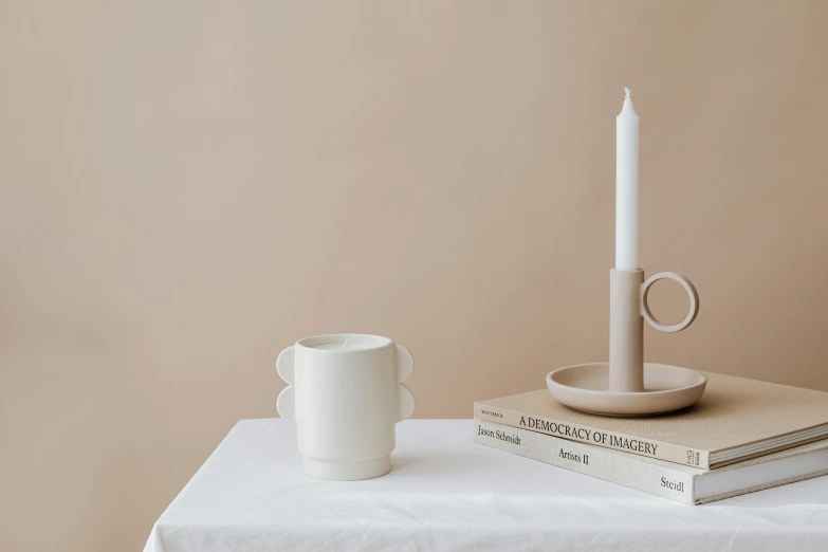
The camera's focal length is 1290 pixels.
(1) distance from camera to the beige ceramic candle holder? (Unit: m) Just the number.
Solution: 1.24
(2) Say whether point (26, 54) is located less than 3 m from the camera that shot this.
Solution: Yep
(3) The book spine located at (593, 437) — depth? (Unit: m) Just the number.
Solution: 1.17
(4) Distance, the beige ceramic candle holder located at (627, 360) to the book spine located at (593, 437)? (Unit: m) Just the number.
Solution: 0.11
